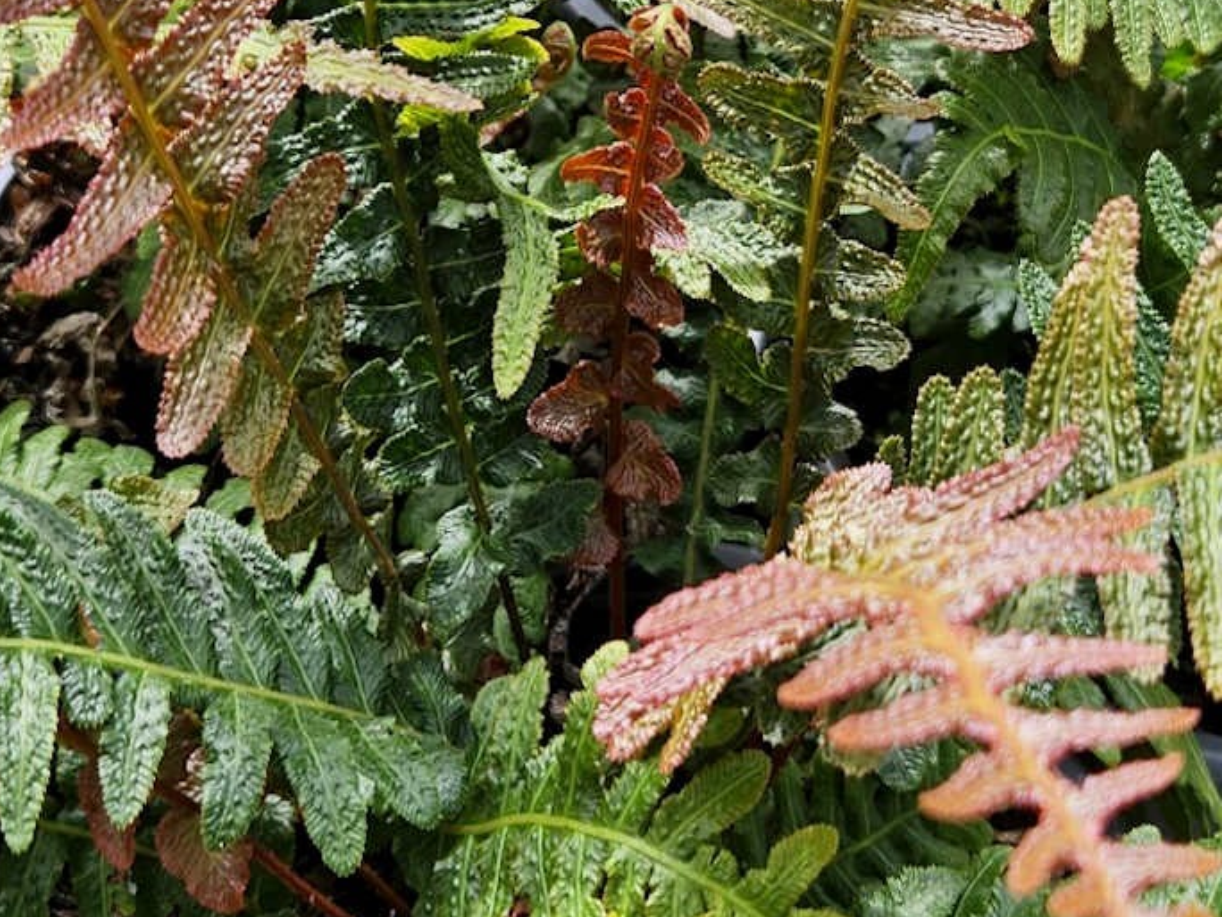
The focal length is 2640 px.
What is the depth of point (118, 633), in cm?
46.1
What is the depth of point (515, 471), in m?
0.554
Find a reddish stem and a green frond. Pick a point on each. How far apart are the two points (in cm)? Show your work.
Reddish stem: at (619, 351), depth ≈ 53.2 cm
Green frond: at (1010, 147), depth ≈ 60.3 cm
Difference in the image plane ≈ 10.2 cm
Depth difference = 60.3 − 53.2 = 7.1 cm
Straight-line distance = √(difference in the image plane² + depth difference²) = √(10.2² + 7.1²) = 12.4 cm
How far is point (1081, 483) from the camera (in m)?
0.453
